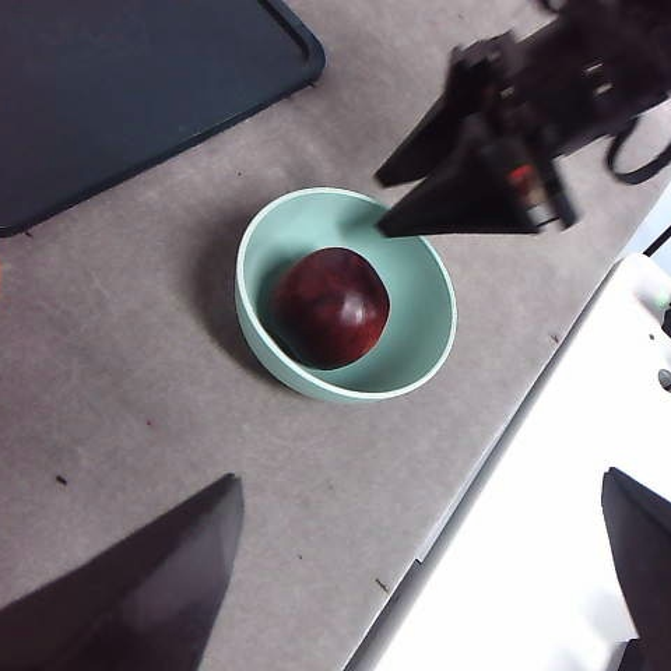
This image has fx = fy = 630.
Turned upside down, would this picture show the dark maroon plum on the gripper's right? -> yes
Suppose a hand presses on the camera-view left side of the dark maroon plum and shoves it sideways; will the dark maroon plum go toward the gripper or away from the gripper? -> toward the gripper
